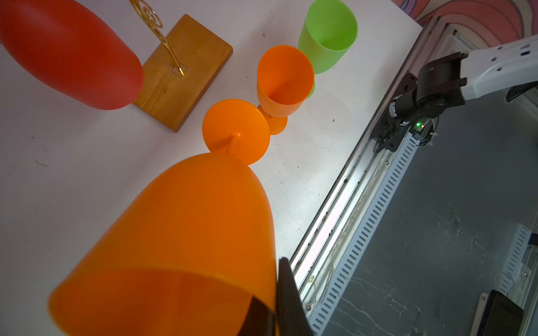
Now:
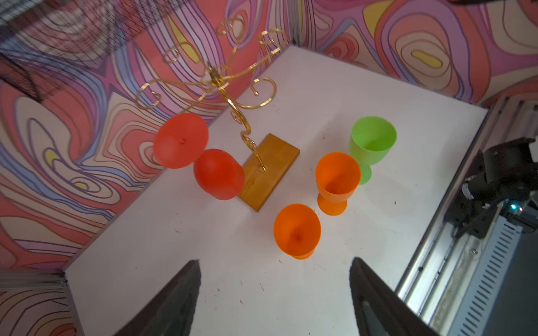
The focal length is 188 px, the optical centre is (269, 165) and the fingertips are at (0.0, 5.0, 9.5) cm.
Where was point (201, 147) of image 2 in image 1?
out of view
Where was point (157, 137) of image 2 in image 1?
out of view
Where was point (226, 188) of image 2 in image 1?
[102, 86]
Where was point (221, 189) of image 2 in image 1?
[91, 88]
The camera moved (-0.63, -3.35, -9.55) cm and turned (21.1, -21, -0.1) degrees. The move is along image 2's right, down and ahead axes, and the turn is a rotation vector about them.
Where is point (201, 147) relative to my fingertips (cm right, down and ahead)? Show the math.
Match in image 1: out of view, so can't triangulate
Depth by eye ≈ 24.4 cm
Right of the camera ≈ -8.9 cm
Down from the camera ≈ -2.2 cm
From the fingertips = (right, down, depth) - fingertips = (-8.9, -2.2, 24.4) - (0.0, 5.0, 9.5) = (-8.9, -7.2, 14.9) cm
Between the fingers? no
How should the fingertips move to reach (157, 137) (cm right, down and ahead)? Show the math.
Match in image 1: out of view, so can't triangulate
Depth by eye ≈ 25.1 cm
Right of the camera ≈ -15.1 cm
Down from the camera ≈ -3.5 cm
From the fingertips = (right, down, depth) - fingertips = (-15.1, -3.5, 25.1) - (0.0, 5.0, 9.5) = (-15.1, -8.5, 15.6) cm
Between the fingers? no
